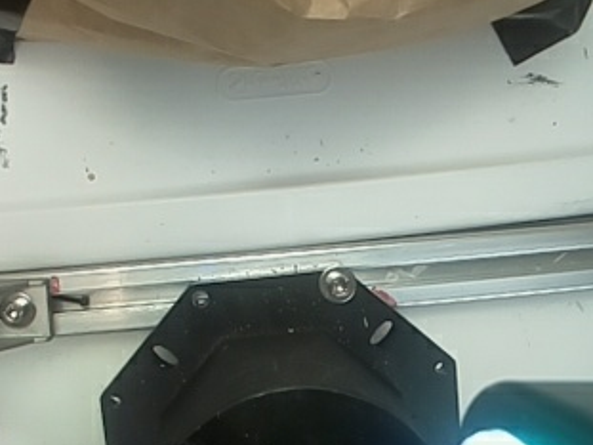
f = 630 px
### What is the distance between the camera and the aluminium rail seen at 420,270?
292 mm.

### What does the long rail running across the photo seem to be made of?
Silvery metal, probably aluminium

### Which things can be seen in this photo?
A metal rail, a black plate with holes, shiny bolts, a metal bracket, brown paper-like material, black tape-like patches and a dark rounded object with a bright glow.

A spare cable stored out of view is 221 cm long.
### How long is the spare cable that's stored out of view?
The spare cable is 221 cm long.

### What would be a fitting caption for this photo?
A black angular plate sits against a metal rail in front of a scuffed white surface.

